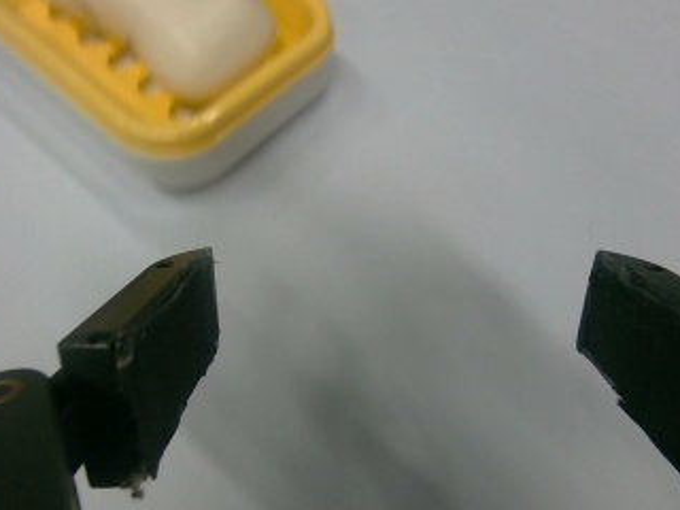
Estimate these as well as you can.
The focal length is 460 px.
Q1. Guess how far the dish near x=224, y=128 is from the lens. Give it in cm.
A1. ~15.0 centimeters

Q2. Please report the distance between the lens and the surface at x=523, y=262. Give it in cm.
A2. ~18.5 centimeters

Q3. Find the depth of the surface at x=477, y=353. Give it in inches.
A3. ~6.6 inches

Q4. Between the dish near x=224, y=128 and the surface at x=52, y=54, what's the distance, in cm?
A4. ~6.1 centimeters

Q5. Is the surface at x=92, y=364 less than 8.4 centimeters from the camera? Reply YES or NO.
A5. YES

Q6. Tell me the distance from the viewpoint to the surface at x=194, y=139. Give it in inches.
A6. ~5.8 inches

